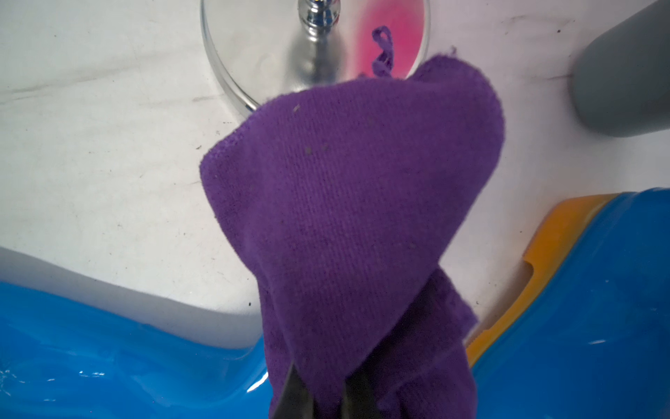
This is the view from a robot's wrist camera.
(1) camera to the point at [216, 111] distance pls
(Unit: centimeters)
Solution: approx. 16.4 centimeters
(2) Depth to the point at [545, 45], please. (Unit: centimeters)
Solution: approx. 18.3 centimeters
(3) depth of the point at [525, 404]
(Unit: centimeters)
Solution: approx. 13.8 centimeters
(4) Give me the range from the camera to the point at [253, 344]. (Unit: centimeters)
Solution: approx. 16.5 centimeters
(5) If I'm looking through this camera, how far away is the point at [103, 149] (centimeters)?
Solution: approx. 15.9 centimeters
